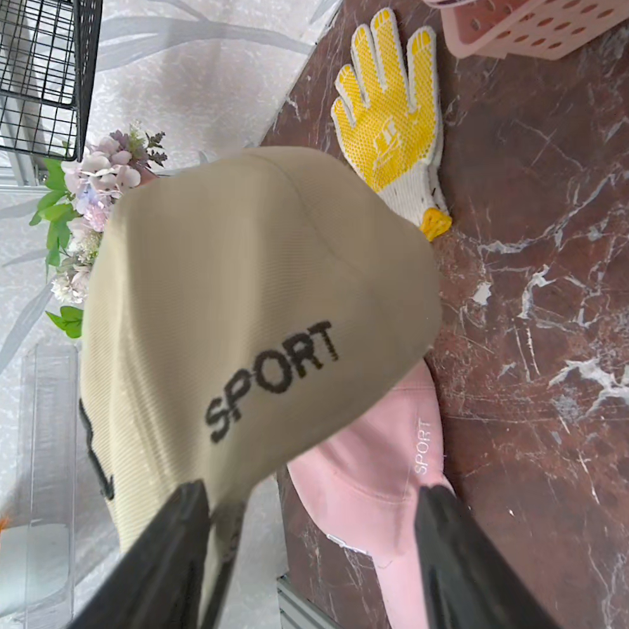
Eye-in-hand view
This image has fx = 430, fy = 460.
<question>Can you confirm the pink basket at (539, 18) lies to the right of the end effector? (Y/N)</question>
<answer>Y</answer>
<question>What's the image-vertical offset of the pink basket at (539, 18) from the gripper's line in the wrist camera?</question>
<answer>9.3 cm up</answer>
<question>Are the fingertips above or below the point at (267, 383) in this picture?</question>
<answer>below</answer>
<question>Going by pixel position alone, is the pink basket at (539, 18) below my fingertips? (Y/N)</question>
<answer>N</answer>
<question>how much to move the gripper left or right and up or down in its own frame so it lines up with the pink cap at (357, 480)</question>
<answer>4.0 cm right; 22.8 cm down</answer>
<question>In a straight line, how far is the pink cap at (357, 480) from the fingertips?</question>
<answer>29.3 cm</answer>
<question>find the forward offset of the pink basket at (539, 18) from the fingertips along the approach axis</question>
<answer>20.0 cm</answer>
